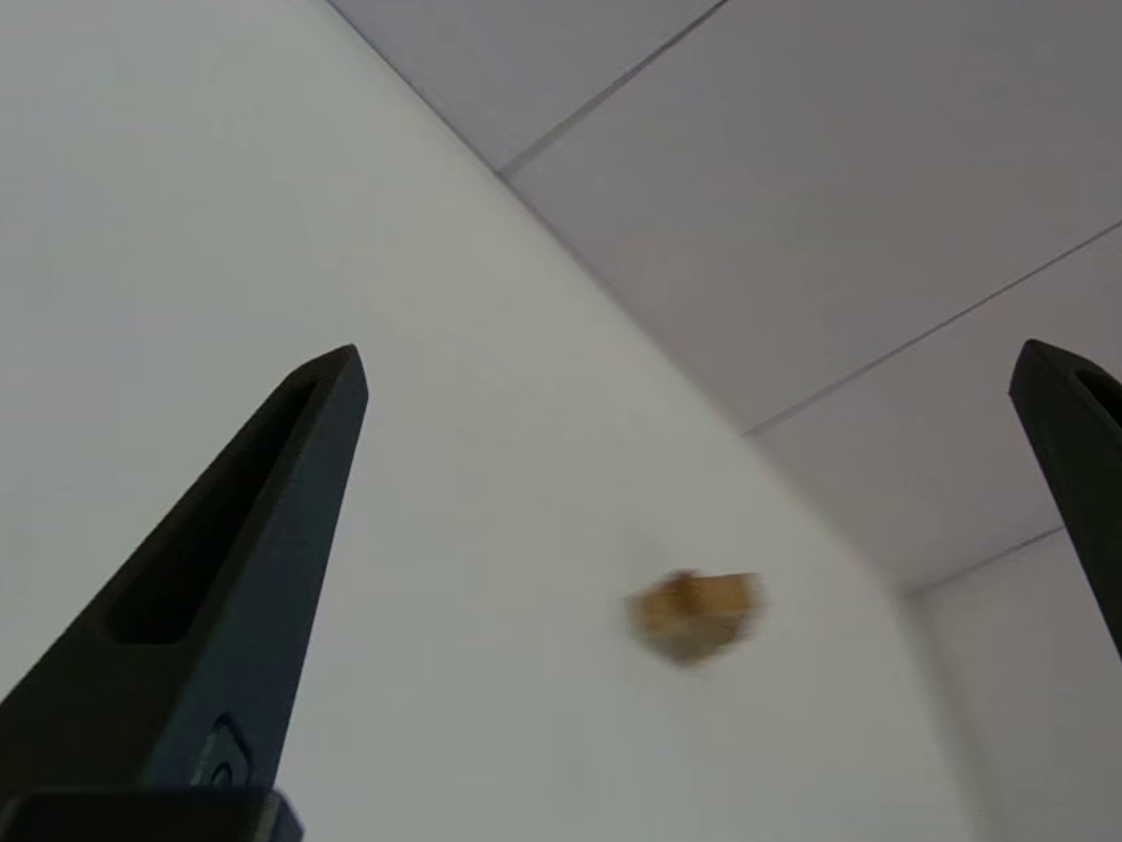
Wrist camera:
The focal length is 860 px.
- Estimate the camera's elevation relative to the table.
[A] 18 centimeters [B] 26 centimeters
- B
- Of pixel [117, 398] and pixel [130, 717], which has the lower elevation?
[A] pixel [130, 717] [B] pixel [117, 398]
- B
